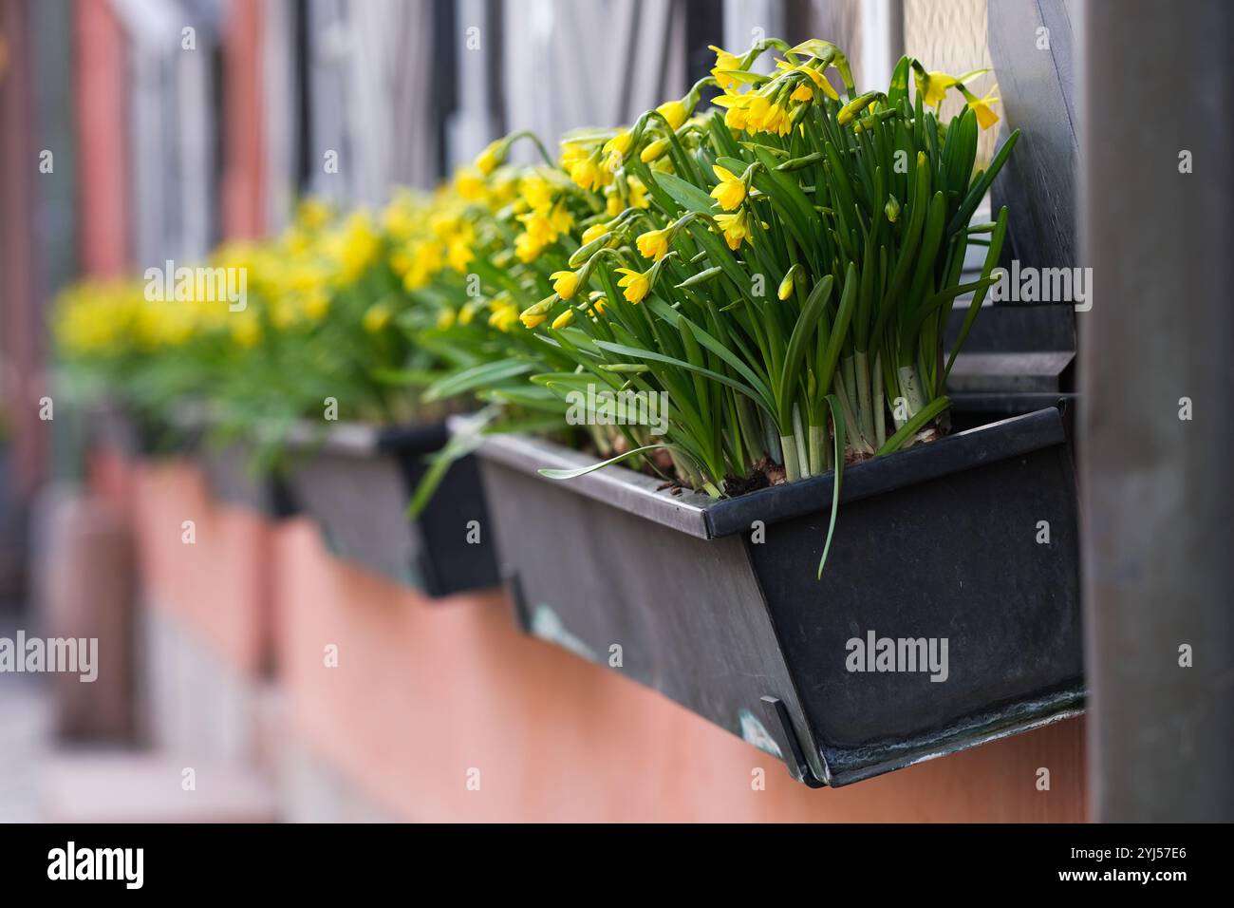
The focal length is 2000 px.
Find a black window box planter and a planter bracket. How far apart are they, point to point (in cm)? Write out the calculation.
Black window box planter: at (800, 621), depth ≈ 101.7 cm
Planter bracket: at (790, 742), depth ≈ 104.0 cm
Gap across the image ≈ 6.4 cm
Depth gap = 104.0 − 101.7 = 2.3 cm
Straight-line distance = √(gap across the image² + depth gap²) = √(6.4² + 2.3²) = 6.8 cm
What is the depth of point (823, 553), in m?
1.007
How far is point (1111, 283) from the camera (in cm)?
81.9
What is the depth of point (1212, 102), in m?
0.805
